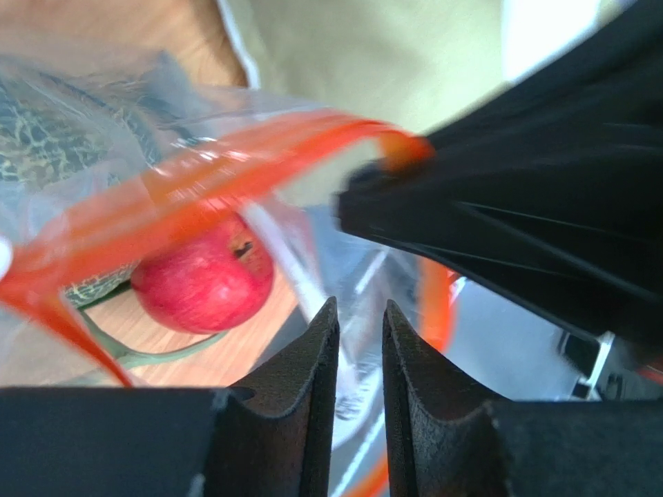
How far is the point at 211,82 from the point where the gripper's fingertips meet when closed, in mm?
242

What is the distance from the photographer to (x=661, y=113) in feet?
0.225

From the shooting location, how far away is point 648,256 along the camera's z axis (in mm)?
97

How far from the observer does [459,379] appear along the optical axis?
0.084 meters

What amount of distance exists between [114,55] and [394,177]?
250mm

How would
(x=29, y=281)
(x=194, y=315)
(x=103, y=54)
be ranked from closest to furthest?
(x=29, y=281) < (x=194, y=315) < (x=103, y=54)

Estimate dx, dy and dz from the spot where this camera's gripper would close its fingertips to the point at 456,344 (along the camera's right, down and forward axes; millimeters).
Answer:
(139, 93, 373)

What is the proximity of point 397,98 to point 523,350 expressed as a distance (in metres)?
0.471

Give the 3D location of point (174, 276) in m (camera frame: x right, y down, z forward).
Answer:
(-0.079, 0.014, 0.233)

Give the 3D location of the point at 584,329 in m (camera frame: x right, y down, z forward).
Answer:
(0.066, 0.021, 0.112)

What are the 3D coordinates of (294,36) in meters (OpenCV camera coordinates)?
(-0.023, -0.134, 0.286)

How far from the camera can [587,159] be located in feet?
0.252

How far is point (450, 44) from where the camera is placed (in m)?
0.269

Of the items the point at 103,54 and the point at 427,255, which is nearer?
the point at 427,255

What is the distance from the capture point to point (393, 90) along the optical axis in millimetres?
284

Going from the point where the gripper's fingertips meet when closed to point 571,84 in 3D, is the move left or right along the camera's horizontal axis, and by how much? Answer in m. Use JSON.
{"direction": "right", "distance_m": 0.039}

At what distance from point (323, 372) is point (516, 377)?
1.978ft

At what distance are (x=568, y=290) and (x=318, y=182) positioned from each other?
0.222 metres

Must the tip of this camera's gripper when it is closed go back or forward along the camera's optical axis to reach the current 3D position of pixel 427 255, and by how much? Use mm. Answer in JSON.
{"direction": "back", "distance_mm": 25}

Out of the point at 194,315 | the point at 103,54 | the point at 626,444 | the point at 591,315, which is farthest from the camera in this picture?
the point at 103,54

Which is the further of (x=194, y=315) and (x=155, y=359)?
(x=155, y=359)

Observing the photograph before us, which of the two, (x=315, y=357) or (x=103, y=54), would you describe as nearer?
(x=315, y=357)

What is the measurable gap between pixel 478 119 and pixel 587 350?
76.4 centimetres

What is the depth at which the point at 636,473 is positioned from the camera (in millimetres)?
29

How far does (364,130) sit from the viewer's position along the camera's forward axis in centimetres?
9.7

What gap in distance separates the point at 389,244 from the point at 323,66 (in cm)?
20.2

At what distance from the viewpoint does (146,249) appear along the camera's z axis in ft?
0.294
